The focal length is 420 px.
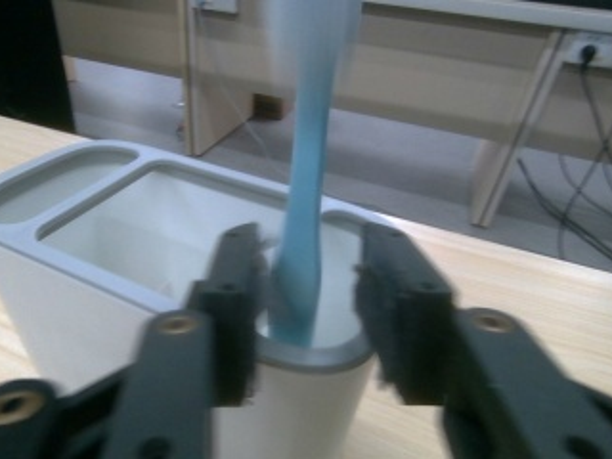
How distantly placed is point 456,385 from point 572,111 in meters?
1.43

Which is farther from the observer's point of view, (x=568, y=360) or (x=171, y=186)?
(x=568, y=360)

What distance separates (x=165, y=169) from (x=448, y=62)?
1295 millimetres

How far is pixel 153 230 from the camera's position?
7.50 inches

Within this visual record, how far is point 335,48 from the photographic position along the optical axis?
0.07 m

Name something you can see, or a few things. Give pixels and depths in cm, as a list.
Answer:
- light blue handle (310, 173): 8.1 cm

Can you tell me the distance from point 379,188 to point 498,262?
4.682ft

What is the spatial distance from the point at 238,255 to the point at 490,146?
169.3 cm

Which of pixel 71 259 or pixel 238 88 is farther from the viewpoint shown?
pixel 238 88

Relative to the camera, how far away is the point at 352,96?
1.42 m

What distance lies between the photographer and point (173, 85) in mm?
2450

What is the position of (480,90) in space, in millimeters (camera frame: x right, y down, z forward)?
(525, -419, 1296)

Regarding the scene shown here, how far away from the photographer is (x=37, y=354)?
6.42 inches

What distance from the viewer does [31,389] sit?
5.5 centimetres

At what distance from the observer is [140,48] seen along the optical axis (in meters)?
1.55

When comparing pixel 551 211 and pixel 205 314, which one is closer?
pixel 205 314

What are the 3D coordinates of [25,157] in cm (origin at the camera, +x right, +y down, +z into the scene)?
(-27.5, -7.1, 38.5)

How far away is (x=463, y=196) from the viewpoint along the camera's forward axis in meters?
1.74
